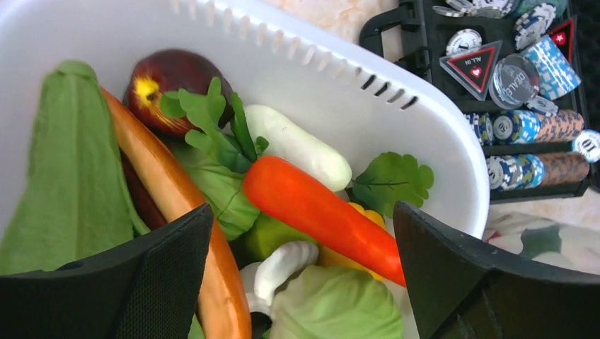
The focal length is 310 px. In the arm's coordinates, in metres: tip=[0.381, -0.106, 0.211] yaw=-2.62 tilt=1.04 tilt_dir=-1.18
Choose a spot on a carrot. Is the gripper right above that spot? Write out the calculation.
Carrot: at (288, 194)
Going straight down, the gripper lands at: (283, 211)
Error right in the picture ≈ 0.003 m
Error up in the picture ≈ 0.012 m
Picture right, in the arm's axes = (cos(yaw), sin(yaw)) = (cos(-2.62), sin(-2.62)) = (-0.867, -0.498)
Picture up, in the arm's axes = (-sin(yaw), cos(yaw)) = (0.498, -0.867)
Move = error right × picture right + error up × picture up = 0.003 × (-0.867, -0.498) + 0.012 × (0.498, -0.867) = (0.003, -0.012) m
Target = tip + move = (0.381, -0.106) + (0.003, -0.012) = (0.384, -0.118) m
Distance to move = √(0.003² + (-0.012)²) = 0.012 m
Lined up (within 0.02 m)? 0.012 < 0.02, so yes
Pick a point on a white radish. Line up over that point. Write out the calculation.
White radish: at (294, 145)
Going straight down, the gripper lands at: (283, 211)
Error right in the picture ≈ 0.019 m
Error up in the picture ≈ 0.064 m
Picture right, in the arm's axes = (cos(yaw), sin(yaw)) = (cos(-2.62), sin(-2.62)) = (-0.867, -0.498)
Picture up, in the arm's axes = (-sin(yaw), cos(yaw)) = (0.498, -0.867)
Move = error right × picture right + error up × picture up = 0.019 × (-0.867, -0.498) + 0.064 × (0.498, -0.867) = (0.015, -0.065) m
Target = tip + move = (0.381, -0.106) + (0.015, -0.065) = (0.396, -0.171) m
Distance to move = √(0.015² + (-0.065)²) = 0.067 m
Lined up already (within 0.02 m)? 0.067 ≥ 0.02, so no
